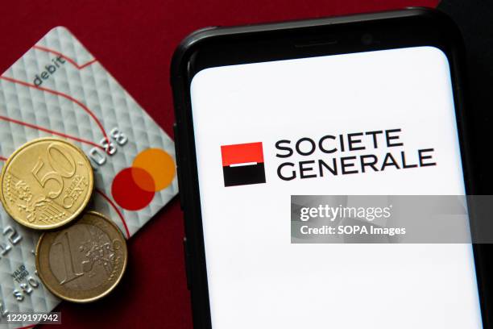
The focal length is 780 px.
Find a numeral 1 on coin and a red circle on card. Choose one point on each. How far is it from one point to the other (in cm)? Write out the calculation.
Numeral 1 on coin: pixel (68, 260), depth ≈ 19.9 cm
Red circle on card: pixel (132, 189), depth ≈ 20.0 cm
Offset across the image ≈ 2.4 cm
Depth offset = 20.0 - 19.9 = 0.1 cm
Total distance = √(offset across the image² + depth offset²) = √(2.4² + 0.1²) = 2.4 cm
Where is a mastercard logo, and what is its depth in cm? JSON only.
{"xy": [143, 179], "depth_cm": 20.0}
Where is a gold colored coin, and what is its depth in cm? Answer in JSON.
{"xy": [82, 259], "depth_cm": 20.0}
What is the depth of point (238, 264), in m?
0.177
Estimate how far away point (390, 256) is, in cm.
17.6
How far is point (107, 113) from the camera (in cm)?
20.1
